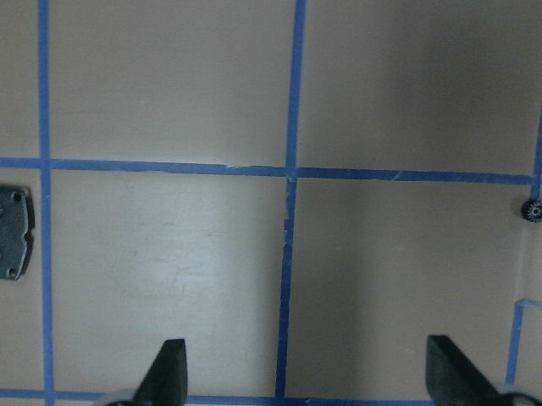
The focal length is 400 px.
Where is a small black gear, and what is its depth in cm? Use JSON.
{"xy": [528, 211], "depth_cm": 39.1}
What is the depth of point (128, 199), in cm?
38.4
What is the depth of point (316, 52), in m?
0.366
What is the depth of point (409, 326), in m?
0.410
